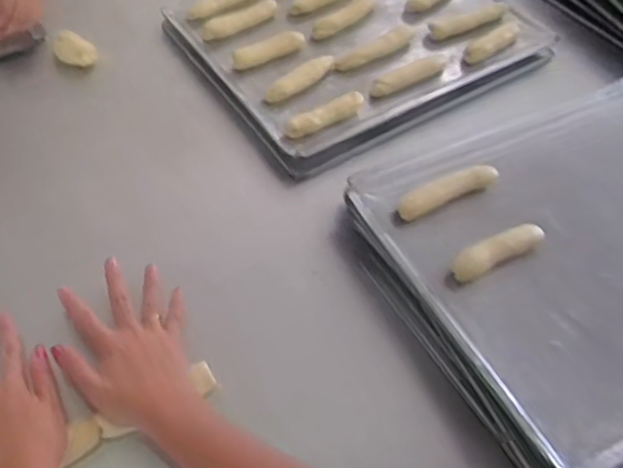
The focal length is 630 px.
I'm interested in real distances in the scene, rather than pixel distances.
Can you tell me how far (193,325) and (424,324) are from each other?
0.813 ft

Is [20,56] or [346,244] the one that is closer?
[346,244]

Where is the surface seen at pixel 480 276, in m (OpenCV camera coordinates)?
(0.160, 0.040, 0.672)

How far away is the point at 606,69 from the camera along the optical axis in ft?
3.120

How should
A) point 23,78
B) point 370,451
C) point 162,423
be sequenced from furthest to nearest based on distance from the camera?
point 23,78
point 370,451
point 162,423

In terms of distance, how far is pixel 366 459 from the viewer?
61.2 cm

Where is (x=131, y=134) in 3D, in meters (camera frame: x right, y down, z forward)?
(-0.230, -0.127, 0.781)

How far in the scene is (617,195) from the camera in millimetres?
758

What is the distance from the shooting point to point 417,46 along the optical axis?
3.023ft

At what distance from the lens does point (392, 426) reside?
0.637 m

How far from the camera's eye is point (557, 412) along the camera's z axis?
0.616 m

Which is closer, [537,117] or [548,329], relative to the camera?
[548,329]

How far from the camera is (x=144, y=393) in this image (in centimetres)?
53.1

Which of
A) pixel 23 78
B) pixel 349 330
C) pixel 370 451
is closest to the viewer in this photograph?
pixel 370 451

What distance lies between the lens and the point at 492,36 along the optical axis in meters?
0.910

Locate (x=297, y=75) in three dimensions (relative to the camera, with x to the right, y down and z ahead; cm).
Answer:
(-1.9, -20.4, 81.4)

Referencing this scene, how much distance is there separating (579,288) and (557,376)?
102mm

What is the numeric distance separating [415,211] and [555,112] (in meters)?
0.276

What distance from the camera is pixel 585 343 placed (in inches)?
26.11

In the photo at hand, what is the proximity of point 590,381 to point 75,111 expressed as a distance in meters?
0.639

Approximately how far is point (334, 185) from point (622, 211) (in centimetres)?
29.8

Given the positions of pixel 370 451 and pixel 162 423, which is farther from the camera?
pixel 370 451

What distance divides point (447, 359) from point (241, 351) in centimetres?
20.8
